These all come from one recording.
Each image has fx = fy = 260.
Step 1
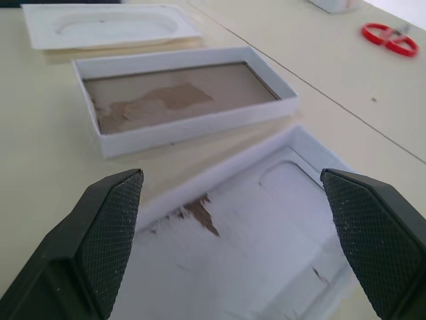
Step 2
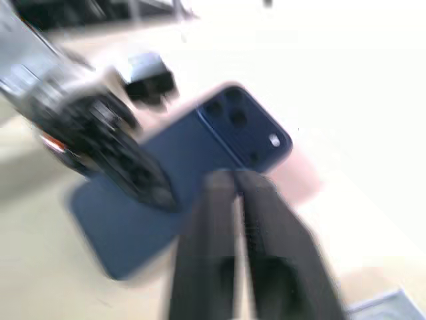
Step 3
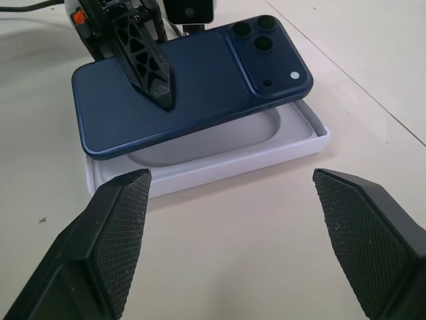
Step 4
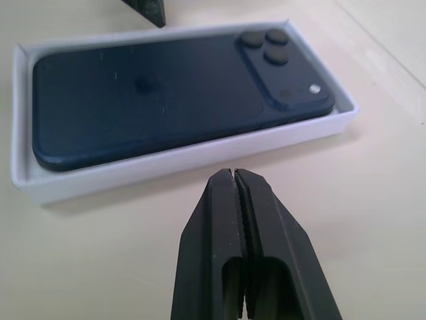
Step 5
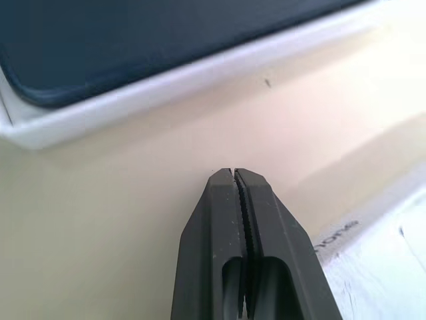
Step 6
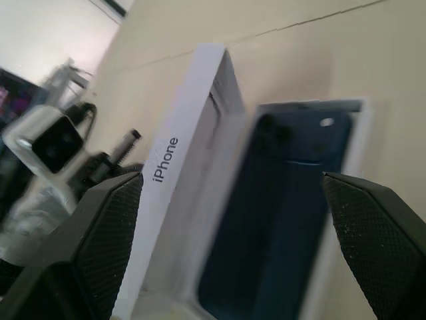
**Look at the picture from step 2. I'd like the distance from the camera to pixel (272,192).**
~3.0 in

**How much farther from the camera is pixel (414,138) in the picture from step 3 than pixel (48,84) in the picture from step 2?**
2.6 in

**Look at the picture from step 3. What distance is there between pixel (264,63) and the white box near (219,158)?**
~2.9 in

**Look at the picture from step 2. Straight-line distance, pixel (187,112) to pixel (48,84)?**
~3.8 in

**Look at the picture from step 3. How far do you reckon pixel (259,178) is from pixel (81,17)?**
~6.8 in

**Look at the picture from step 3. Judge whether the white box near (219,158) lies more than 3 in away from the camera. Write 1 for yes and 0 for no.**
1

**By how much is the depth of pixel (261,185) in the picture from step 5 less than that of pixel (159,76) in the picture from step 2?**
5.2 in

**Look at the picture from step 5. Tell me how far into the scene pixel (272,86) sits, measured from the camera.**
~4.7 in

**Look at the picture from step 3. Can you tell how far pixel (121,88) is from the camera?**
~6.7 in

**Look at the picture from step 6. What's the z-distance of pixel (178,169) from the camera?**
~6.6 in

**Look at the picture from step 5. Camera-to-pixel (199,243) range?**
~2.5 in

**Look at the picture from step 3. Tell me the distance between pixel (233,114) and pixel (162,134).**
~1.8 in

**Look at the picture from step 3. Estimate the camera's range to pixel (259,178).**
~8.3 in

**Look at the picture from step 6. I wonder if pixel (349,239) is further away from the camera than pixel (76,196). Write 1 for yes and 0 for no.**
0

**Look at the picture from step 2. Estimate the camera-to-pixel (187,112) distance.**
~8.0 in

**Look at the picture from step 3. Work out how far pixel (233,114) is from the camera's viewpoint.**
~6.6 in

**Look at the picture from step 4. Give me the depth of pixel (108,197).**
~5.5 in

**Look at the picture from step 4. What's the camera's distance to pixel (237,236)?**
~2.4 in

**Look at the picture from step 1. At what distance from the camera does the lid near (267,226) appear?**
~7.6 in

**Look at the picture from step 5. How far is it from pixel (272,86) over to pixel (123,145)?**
~2.7 in

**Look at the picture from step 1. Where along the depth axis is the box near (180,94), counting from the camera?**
~10.2 in

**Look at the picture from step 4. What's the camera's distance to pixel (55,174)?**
~5.2 in

